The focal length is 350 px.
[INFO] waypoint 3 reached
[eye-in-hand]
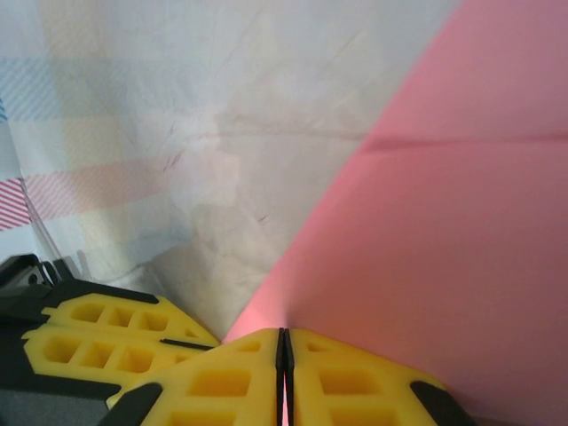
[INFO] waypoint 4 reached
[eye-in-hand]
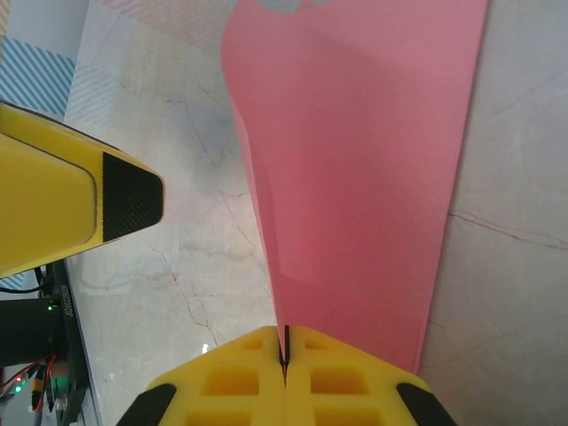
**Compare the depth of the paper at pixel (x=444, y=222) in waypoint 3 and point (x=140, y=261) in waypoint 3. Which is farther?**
Point (x=140, y=261) in waypoint 3.

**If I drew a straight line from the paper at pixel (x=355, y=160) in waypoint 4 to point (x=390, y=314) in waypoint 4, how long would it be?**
Approx. 1.9 in.

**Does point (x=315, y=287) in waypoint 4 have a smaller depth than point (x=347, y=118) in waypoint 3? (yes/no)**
No.

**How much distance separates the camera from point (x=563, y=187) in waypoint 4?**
Approx. 2.8 in.

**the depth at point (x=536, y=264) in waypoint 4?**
Approx. 2.9 in.

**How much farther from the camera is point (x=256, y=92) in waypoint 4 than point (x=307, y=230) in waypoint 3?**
2.8 in.

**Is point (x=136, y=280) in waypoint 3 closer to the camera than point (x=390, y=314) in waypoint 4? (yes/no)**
No.

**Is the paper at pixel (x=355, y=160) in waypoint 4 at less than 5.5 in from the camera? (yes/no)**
Yes.

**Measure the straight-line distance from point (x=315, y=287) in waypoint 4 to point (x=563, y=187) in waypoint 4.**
Approx. 2.8 in.

